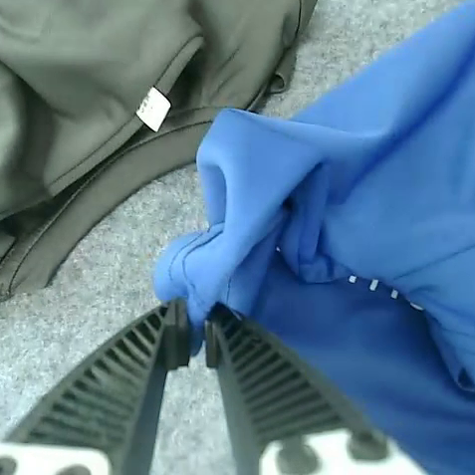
Query: camera to the small white tag near column 153, row 111 distance pls
(in centimetres)
Result: 18.1 cm
Query: How wide is the small white tag near column 153, row 111 from the gripper's point of view, in centimetres?
Result: 1.1 cm
